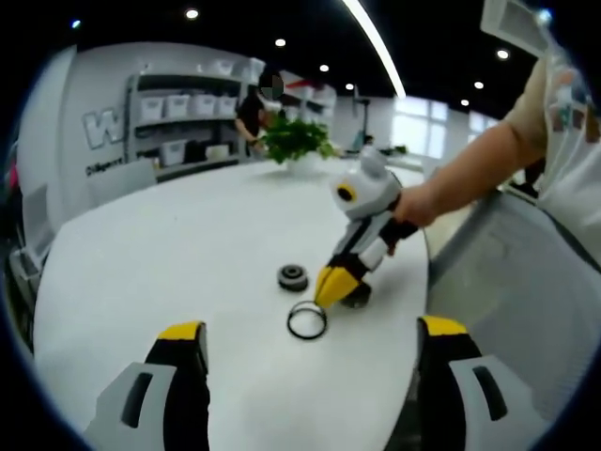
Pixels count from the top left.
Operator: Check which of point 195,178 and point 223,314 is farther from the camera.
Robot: point 195,178
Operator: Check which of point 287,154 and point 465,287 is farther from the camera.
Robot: point 287,154
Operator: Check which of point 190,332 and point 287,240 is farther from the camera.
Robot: point 287,240
